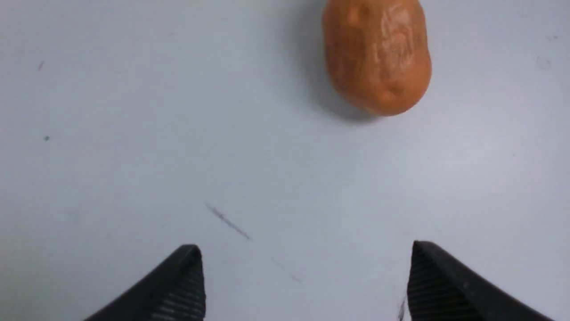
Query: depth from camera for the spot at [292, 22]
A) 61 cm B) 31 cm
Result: B
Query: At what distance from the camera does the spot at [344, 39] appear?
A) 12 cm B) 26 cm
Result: B
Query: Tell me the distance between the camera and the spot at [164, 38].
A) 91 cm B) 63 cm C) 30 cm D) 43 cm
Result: C
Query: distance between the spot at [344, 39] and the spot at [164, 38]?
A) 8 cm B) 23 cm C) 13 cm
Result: C
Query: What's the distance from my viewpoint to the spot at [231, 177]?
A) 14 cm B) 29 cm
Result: B
